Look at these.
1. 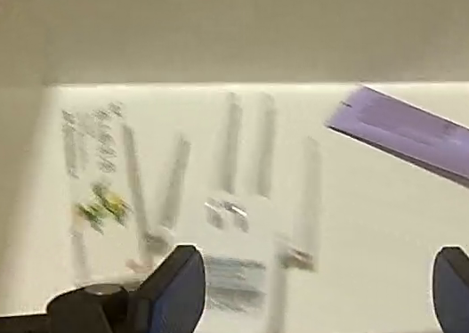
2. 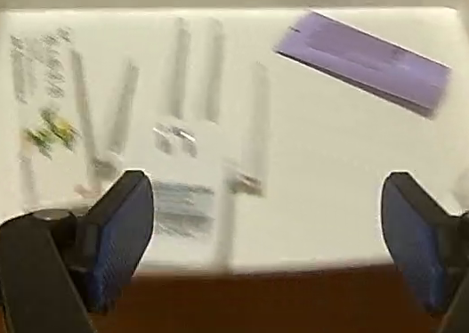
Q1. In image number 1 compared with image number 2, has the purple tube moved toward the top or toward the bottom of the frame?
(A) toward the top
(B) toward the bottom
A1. (B)

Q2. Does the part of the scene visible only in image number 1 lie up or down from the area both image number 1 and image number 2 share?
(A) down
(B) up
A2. (B)

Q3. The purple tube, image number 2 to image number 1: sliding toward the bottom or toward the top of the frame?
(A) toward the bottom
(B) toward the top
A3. (A)

